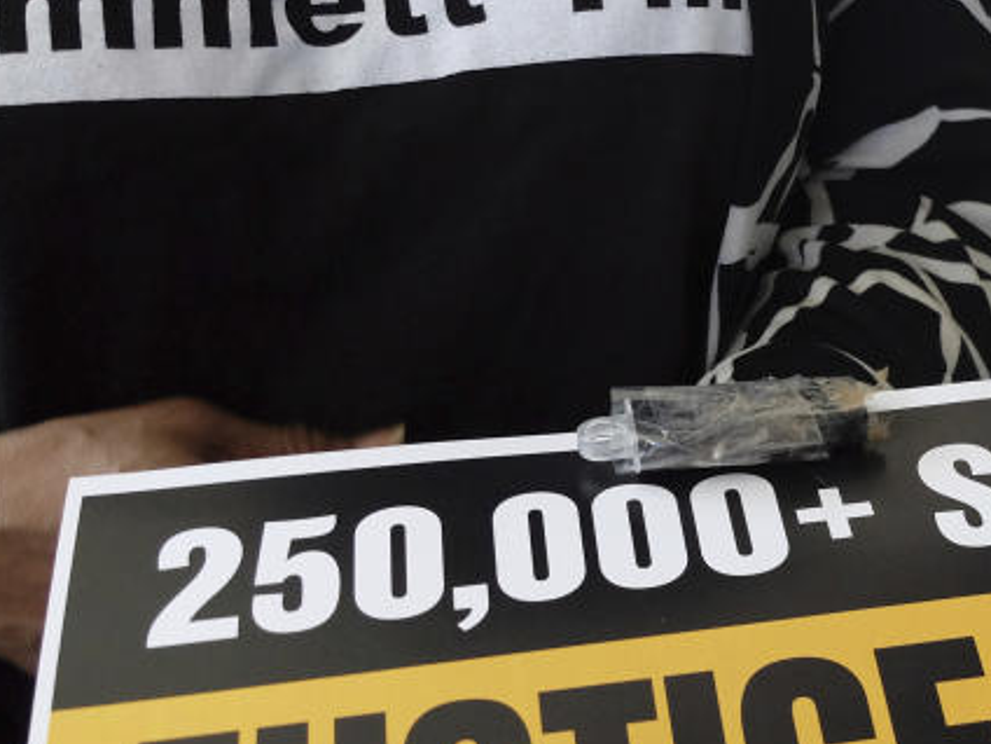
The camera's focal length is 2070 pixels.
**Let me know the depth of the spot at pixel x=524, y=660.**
61.3 cm

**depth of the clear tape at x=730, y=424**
66.1 cm

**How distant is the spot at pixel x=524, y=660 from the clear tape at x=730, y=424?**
10.5 cm

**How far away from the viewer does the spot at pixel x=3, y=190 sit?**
74.8 cm

